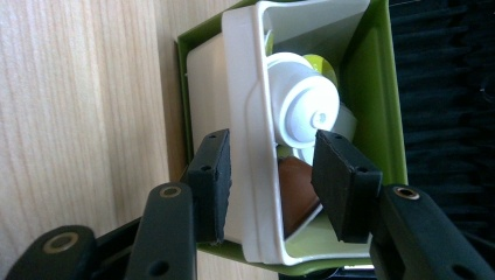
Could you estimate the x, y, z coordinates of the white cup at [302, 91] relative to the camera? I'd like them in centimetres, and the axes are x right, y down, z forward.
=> (2.2, -1.9, 9.9)
